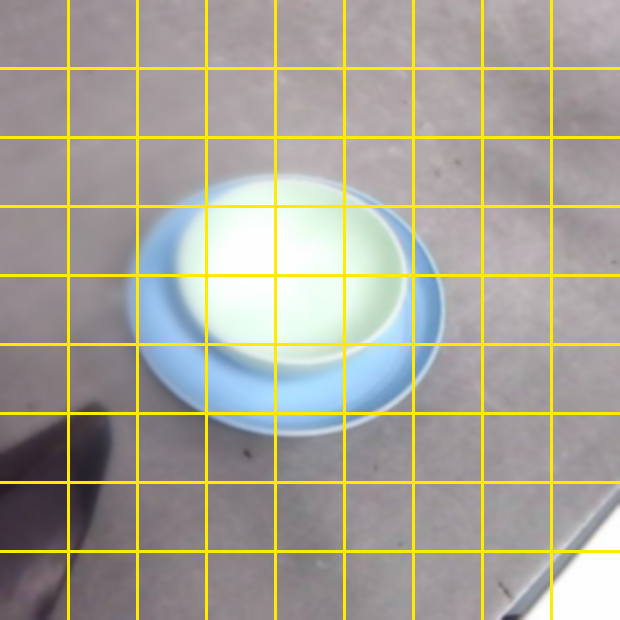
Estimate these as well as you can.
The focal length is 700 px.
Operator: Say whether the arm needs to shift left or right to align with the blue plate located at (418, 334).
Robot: Right, as far as I can tell.
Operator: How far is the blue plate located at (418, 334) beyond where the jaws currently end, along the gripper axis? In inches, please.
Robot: Something like 12.1 inches.
